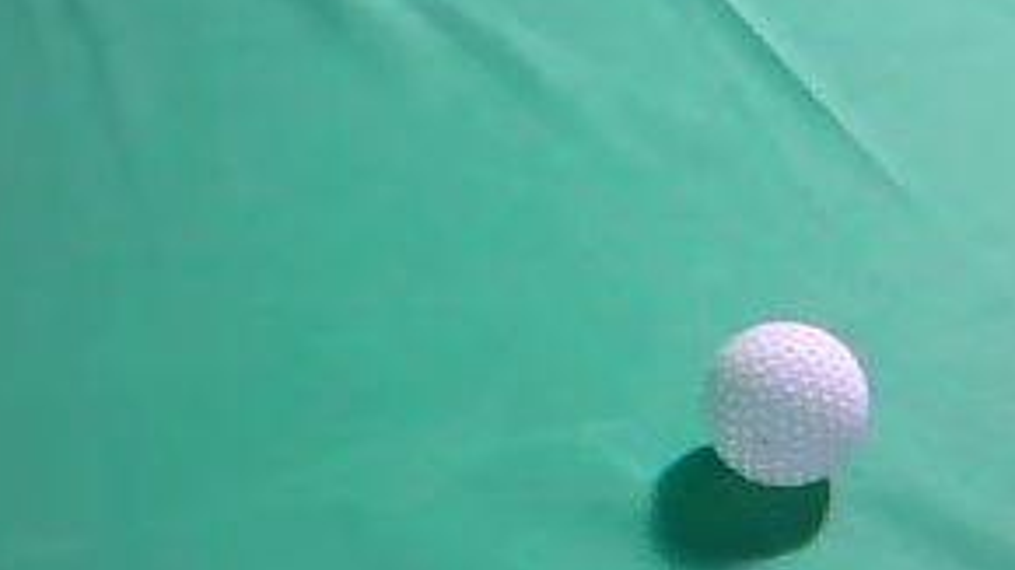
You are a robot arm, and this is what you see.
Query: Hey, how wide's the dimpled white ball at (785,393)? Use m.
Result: Just about 0.037 m.
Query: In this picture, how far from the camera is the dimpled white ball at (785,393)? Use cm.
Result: 39.6 cm or so.
